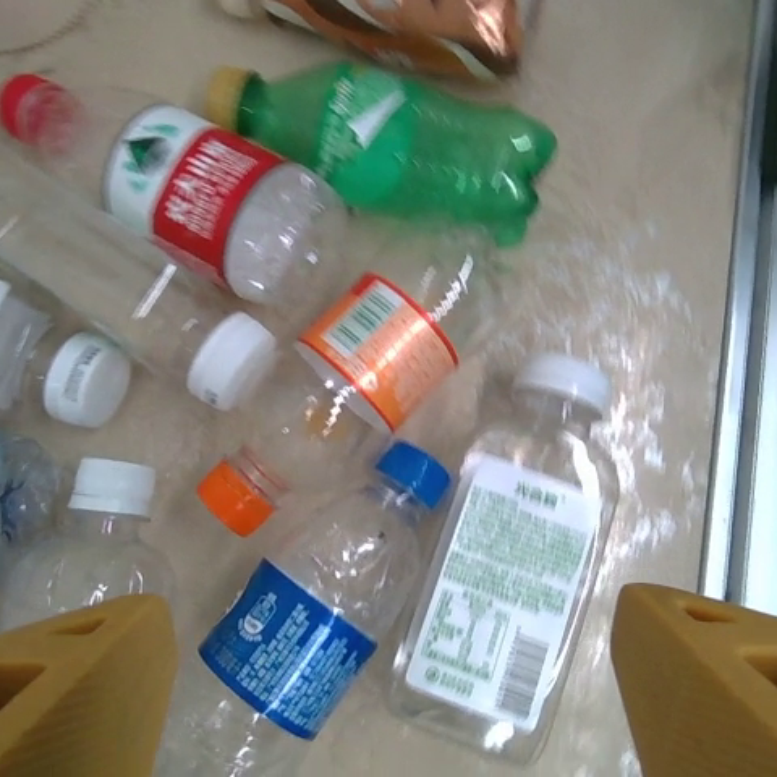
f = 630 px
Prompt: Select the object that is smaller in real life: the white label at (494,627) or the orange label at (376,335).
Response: The orange label

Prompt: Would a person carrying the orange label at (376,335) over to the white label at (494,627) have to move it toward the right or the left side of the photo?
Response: Right

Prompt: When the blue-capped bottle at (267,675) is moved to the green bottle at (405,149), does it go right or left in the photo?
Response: Right

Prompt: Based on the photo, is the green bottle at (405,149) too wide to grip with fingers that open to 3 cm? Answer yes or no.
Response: Yes

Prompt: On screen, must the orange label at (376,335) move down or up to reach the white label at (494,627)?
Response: Down

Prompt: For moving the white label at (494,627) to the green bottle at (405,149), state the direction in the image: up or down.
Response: Up

